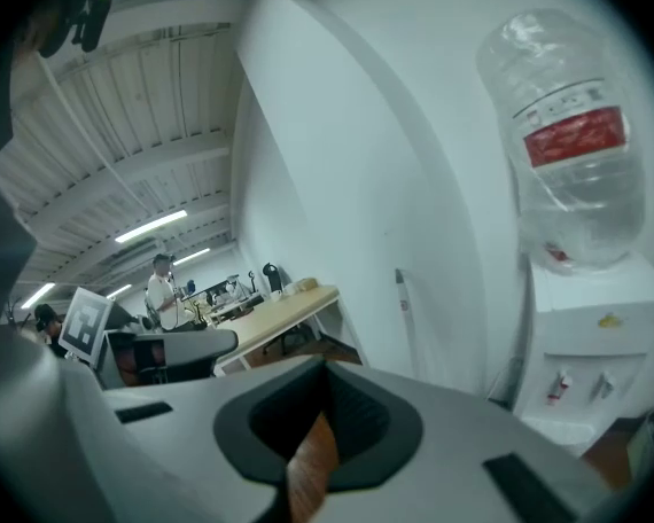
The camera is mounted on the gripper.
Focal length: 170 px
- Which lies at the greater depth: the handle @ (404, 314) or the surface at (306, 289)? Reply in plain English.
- Measured from the camera, the farther of the handle @ (404, 314) and the surface at (306, 289) is the surface at (306, 289).
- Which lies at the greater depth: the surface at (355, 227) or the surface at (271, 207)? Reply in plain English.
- Measured from the camera, the farther of the surface at (355, 227) and the surface at (271, 207) is the surface at (271, 207).
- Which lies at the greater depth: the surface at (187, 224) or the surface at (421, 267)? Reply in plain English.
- Measured from the camera, the farther of the surface at (187, 224) and the surface at (421, 267) is the surface at (187, 224).
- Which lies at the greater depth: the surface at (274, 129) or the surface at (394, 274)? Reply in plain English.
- Measured from the camera, the farther of the surface at (274, 129) and the surface at (394, 274) is the surface at (274, 129).
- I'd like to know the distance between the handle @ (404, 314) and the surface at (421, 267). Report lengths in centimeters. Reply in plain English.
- In the real scene, the handle @ (404, 314) and the surface at (421, 267) are separated by 17.4 cm, point to point.
